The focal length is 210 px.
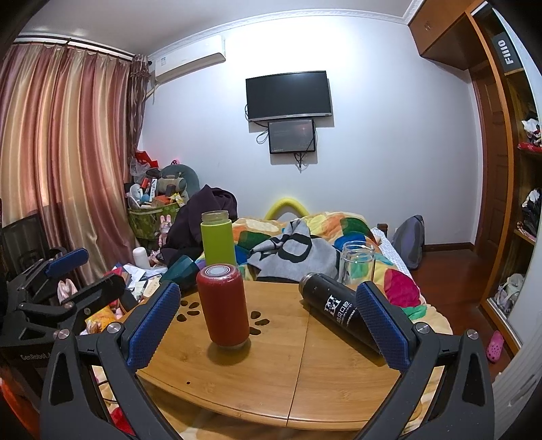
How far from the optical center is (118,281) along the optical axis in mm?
118

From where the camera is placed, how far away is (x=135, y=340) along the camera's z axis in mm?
61

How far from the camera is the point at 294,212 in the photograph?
191.9 centimetres

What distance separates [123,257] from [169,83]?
1.951 metres

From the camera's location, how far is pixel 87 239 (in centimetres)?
130.7

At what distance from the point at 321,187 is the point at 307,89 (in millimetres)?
897

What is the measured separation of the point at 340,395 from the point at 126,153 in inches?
98.86

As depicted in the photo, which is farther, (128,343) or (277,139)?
(277,139)

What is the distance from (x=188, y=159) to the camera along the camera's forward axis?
6.624 feet

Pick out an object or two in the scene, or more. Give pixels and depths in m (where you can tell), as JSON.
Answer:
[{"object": "clear glass jar", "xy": [356, 262]}, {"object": "black bottle", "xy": [335, 308], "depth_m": 0.292}]

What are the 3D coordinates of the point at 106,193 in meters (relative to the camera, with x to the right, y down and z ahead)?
(-1.476, -0.285, 1.512)

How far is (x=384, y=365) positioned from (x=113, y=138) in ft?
8.030

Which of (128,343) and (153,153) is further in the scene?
(153,153)

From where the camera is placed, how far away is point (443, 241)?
64.19 inches

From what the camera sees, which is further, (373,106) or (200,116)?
(200,116)

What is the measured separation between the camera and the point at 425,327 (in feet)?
0.201

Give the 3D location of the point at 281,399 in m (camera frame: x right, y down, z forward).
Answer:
(0.018, 0.206, 0.182)

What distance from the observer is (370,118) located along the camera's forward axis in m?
1.516
